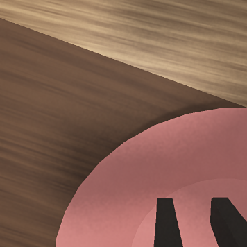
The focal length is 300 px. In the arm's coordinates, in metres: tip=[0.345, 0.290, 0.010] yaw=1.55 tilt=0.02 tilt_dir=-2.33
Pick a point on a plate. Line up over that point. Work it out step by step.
Plate: pixel (198, 164)
Spot straight below the gripper: (183, 182)
Offset right in the image ≈ 0.007 m
Offset up in the image ≈ 0.010 m
Image right, in the arm's axes = (cos(yaw), sin(yaw)) = (cos(1.55), sin(1.55)) = (0.021, 1.000)
Image up, in the arm's axes = (-sin(yaw), cos(yaw)) = (-1.000, 0.021)
Move = offset right × image right + offset up × image up = 0.007 × (0.021, 1.000) + 0.010 × (-1.000, 0.021) = (-0.010, 0.007) m
Target = tip + move = (0.345, 0.290) + (-0.010, 0.007) = (0.335, 0.297) m
Length of the move = √((-0.010)² + 0.007²) = 0.012 m
Already lined up (within 0.02 m)? 0.012 < 0.02, so yes
